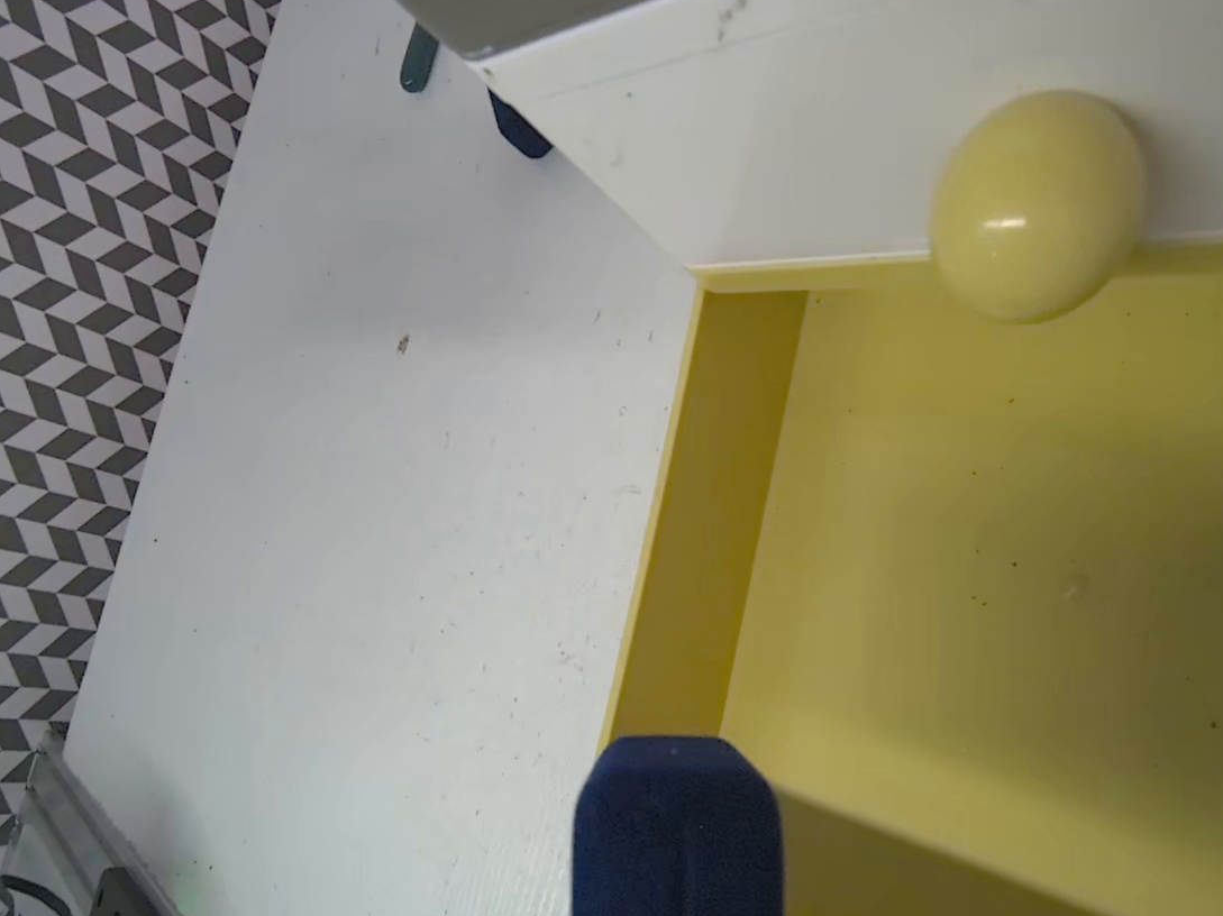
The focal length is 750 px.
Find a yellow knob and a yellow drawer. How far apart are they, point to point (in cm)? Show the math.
Yellow knob: at (1041, 184), depth: about 10.2 cm
Yellow drawer: at (1153, 610), depth: about 17.8 cm
Gap across the image: about 9.0 cm
Depth gap = 17.8 - 10.2 = 7.6 cm
Distance = sqrt(gap across the image^2 + depth gap^2) = sqrt(9.0^2 + 7.6^2) = 11.8 cm
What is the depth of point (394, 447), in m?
0.384
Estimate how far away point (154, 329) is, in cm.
60.7
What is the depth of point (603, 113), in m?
0.136
